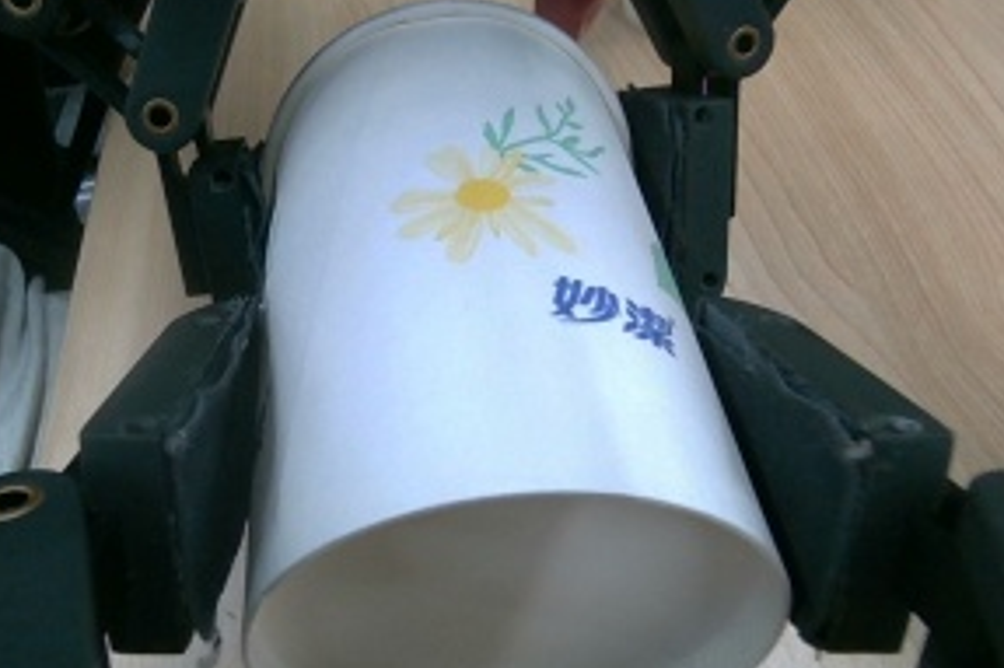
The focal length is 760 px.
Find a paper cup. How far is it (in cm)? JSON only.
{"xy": [515, 578], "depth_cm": 6.8}
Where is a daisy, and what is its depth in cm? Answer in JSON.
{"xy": [484, 201], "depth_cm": 8.2}
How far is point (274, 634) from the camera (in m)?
0.07
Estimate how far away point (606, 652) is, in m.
0.08
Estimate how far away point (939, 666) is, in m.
0.06
